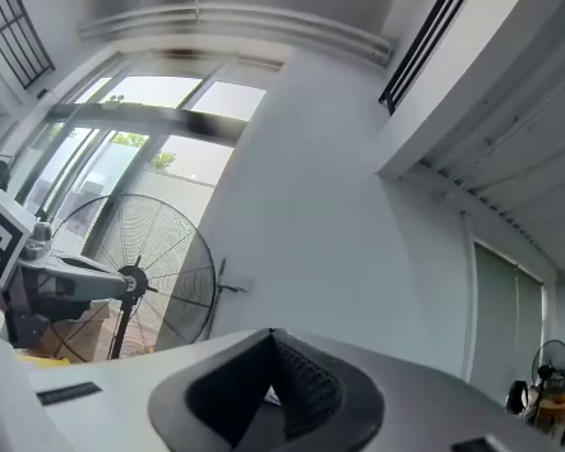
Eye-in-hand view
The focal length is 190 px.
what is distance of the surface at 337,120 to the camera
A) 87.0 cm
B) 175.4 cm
B)

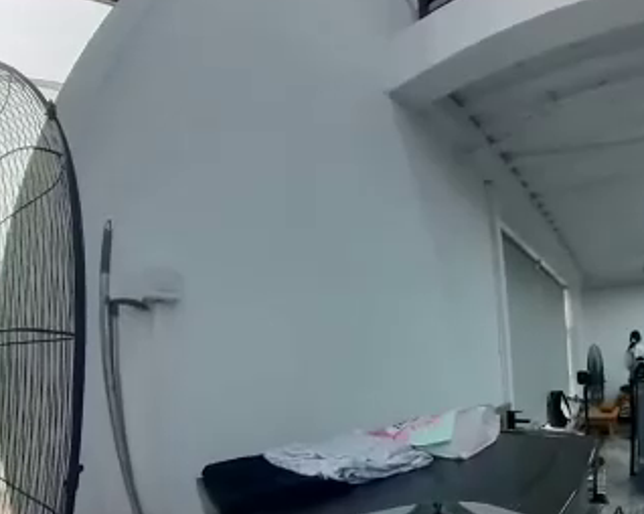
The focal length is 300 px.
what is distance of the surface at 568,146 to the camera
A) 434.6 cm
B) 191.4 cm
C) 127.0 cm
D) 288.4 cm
B)

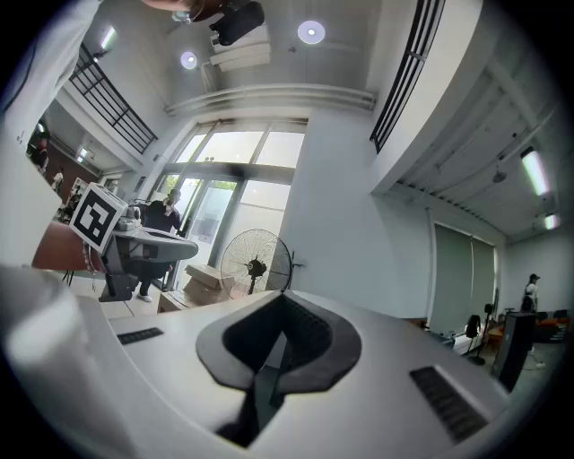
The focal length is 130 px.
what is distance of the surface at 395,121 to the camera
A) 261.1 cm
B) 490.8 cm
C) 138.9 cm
C)

